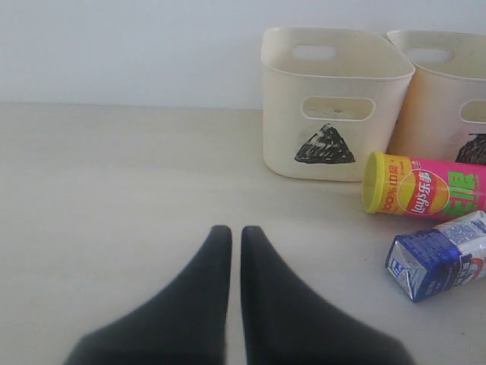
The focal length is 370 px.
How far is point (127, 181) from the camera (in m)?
0.48
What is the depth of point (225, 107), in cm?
69.1
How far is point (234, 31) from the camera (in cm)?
61.8
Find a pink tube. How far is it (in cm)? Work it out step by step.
Location: (425, 187)
Edges: (422, 216), (427, 160)
Size in the image = sqrt((427 - 422)**2 + (216 - 160)**2) = 56 px
Physical size ~ 6.1 cm
Distance = focal length * physical size / size in the image = 370 * 6.1 / 56 = 40.3 cm
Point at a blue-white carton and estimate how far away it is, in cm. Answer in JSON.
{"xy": [441, 255], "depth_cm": 31.1}
